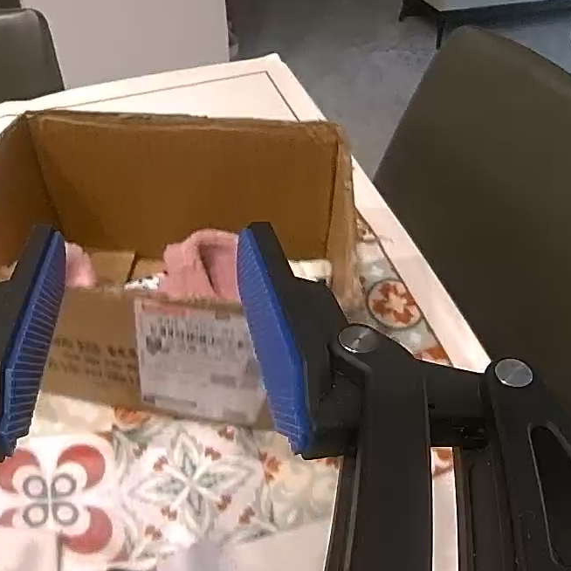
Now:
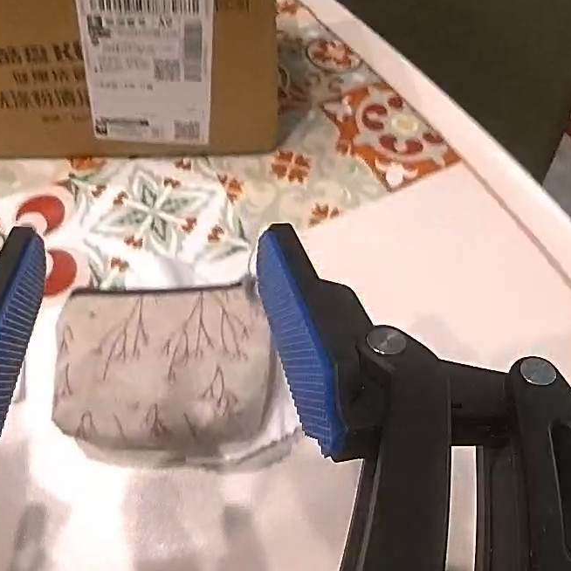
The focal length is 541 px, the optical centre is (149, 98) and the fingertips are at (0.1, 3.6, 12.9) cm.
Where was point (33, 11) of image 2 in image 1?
[90, 320]
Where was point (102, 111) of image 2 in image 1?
[152, 391]
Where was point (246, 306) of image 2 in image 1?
out of view
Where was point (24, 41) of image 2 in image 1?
[78, 336]
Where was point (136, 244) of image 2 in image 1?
[171, 516]
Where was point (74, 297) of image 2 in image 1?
out of view
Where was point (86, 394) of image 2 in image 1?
out of view
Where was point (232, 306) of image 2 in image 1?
out of view
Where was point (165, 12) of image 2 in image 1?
[229, 347]
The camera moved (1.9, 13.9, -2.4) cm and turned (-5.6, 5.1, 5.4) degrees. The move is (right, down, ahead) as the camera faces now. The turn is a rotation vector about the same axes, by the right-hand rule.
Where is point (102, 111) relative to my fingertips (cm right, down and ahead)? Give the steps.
Match in image 1: (152, 391)
Lens distortion: too large to triangulate
Depth ≈ 33.0 cm
Right of the camera = (x - centre x) * depth / focal length = (102 - 149) * 33.0 / 541 = -2.9 cm
Down from the camera = (y - centre y) * depth / focal length = (111 - 98) * 33.0 / 541 = 0.8 cm
Offset = (right, down, depth) - fingertips = (-2.9, 0.8, 33.0) - (0.1, 3.6, 12.9) = (-3.0, -2.8, 20.1) cm
Would closing now pinch that exact spot? no
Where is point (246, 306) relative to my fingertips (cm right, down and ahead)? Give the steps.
Match in image 1: out of view, so can't triangulate
Depth ≈ 22.8 cm
Right of the camera ≈ 4.4 cm
Down from the camera ≈ 9.4 cm
Offset = (right, down, depth) - fingertips = (4.4, 9.4, 22.8) - (0.1, 3.6, 12.9) = (4.3, 5.8, 9.9) cm
Would closing now pinch that exact spot? no
